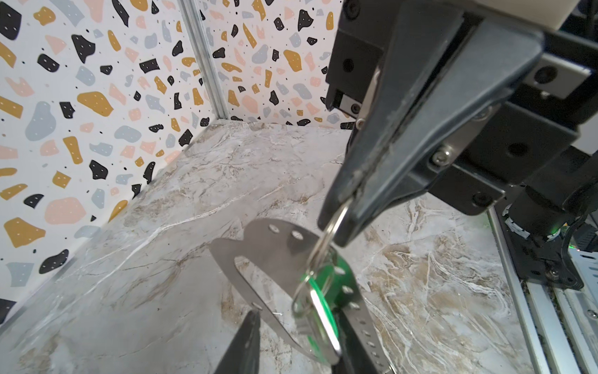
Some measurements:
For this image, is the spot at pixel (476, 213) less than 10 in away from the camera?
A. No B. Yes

B

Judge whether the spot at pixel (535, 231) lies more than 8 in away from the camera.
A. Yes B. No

A

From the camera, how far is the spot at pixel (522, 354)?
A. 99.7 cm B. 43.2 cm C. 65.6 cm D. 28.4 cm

D

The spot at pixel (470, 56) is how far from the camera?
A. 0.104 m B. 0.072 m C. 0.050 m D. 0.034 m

B

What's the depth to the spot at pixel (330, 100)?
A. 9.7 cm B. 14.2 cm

B

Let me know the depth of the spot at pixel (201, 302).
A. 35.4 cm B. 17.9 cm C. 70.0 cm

A

